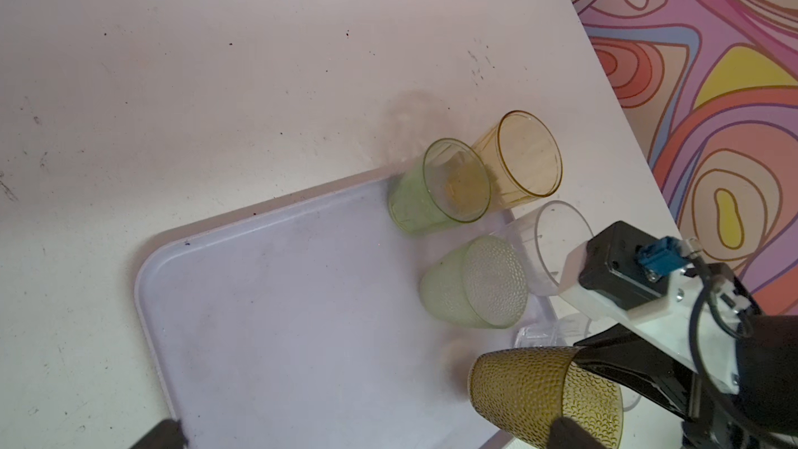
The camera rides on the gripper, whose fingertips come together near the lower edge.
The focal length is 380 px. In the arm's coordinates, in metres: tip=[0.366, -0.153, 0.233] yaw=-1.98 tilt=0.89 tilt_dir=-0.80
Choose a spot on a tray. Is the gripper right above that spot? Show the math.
Tray: at (311, 371)
Where the gripper would land: (237, 396)
Gap right in the picture: about 0.057 m
Gap up in the picture: about 0.016 m
Picture right, in the arm's axes = (cos(yaw), sin(yaw)) = (cos(-1.98), sin(-1.98)) = (-0.398, -0.917)
Picture up, in the arm's axes = (-sin(yaw), cos(yaw)) = (0.917, -0.398)
Move = gap right * picture right + gap up * picture up = 0.057 * (-0.398, -0.917) + 0.016 * (0.917, -0.398) = (-0.008, -0.059) m
Goal = tip + move = (0.366, -0.153) + (-0.008, -0.059) = (0.358, -0.212) m
Length of the move = sqrt((-0.008)^2 + (-0.059)^2) = 0.060 m
Lined up (within 0.02 m)? 0.060 >= 0.02, so no
